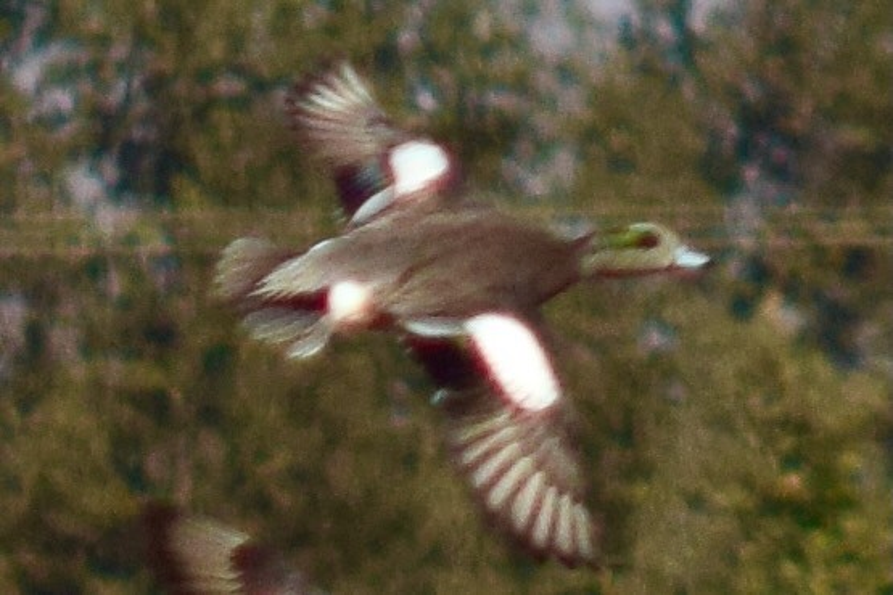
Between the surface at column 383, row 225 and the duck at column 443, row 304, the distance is 0.15 m.
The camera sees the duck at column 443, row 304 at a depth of 2.84 m.
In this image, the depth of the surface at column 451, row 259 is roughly 2.85 m.
